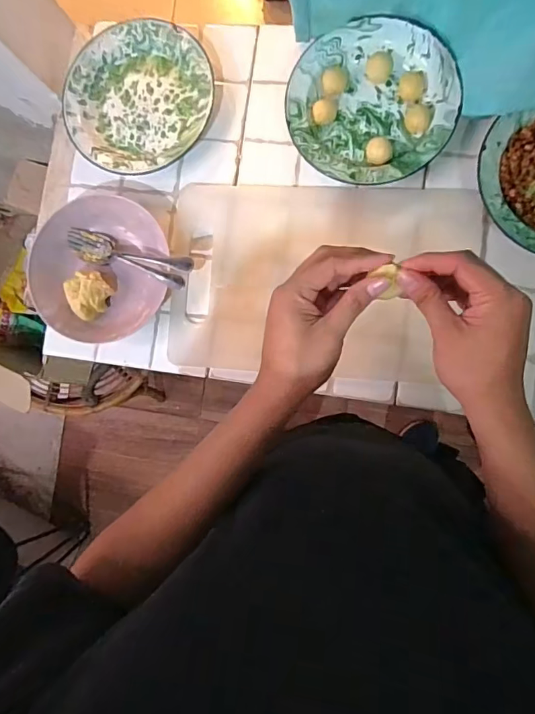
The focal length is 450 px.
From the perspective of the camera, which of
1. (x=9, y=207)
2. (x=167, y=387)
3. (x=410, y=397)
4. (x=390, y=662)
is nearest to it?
(x=390, y=662)

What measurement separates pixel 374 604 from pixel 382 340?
30.5cm

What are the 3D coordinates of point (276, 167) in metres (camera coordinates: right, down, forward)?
(0.012, -0.258, 0.617)

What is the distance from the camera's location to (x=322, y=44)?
1.908 ft

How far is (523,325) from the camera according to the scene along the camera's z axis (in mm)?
337

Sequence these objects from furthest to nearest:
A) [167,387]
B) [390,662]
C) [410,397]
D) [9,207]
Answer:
[167,387], [9,207], [410,397], [390,662]

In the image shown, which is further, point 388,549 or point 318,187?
point 318,187

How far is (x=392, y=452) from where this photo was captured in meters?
0.518

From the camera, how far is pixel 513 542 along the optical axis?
1.159 feet

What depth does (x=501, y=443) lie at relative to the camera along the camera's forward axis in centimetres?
34.3

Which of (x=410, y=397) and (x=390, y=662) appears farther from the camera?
(x=410, y=397)

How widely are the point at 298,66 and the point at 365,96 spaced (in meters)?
0.096

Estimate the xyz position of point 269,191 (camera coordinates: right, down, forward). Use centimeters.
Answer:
(0.2, -22.1, 60.6)

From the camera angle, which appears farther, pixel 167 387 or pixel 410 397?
pixel 167 387

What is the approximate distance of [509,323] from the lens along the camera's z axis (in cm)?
32.7

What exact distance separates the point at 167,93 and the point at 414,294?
49.5cm

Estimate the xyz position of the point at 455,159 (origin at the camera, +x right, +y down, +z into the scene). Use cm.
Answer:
(24.3, -25.6, 58.5)

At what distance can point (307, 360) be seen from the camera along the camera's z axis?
37.0 centimetres

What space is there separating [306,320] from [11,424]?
5.130ft

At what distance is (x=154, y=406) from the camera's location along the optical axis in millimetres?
1547

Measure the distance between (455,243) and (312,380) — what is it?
341mm

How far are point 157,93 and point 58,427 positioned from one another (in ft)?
4.099

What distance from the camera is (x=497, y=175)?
1.825 ft
